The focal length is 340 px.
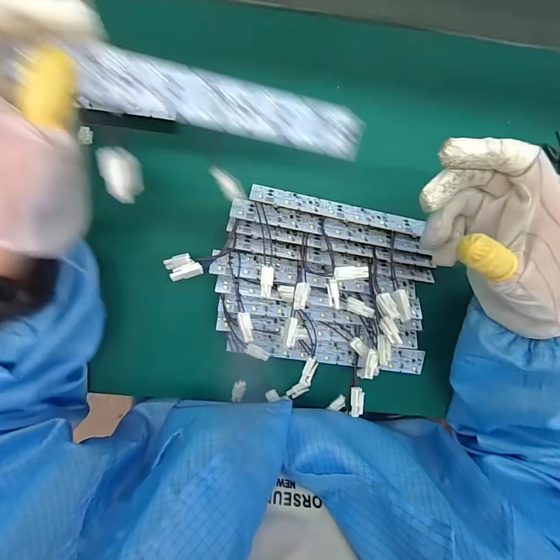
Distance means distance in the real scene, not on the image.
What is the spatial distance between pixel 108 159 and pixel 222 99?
3.04 inches

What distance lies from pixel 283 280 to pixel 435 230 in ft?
0.448

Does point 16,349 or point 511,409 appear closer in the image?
point 16,349

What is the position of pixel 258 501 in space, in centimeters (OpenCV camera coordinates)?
(-1.3, 13.5, 20.8)

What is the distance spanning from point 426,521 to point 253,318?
0.195m

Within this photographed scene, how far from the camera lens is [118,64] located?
18.1 cm

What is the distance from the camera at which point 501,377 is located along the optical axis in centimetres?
27.7

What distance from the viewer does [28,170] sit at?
0.572 ft

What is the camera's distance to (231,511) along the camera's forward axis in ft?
0.636

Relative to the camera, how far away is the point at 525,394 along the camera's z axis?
0.883ft

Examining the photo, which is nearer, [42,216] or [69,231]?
[42,216]

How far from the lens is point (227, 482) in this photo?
206mm

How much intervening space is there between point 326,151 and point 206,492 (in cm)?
22.0

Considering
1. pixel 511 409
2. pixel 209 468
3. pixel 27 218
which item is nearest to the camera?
pixel 27 218

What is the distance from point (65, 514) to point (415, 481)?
261 mm

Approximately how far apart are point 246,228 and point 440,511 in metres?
0.271

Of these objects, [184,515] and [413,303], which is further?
[413,303]

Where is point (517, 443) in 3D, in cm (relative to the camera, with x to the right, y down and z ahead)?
(22.0, 15.1, 31.7)

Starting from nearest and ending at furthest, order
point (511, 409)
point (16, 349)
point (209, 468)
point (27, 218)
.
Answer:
point (27, 218) < point (209, 468) < point (16, 349) < point (511, 409)

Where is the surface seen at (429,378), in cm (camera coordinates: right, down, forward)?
(16.6, 11.0, 38.0)

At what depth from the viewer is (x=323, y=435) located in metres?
0.271

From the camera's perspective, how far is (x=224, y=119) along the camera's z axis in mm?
201

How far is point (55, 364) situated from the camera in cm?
25.6
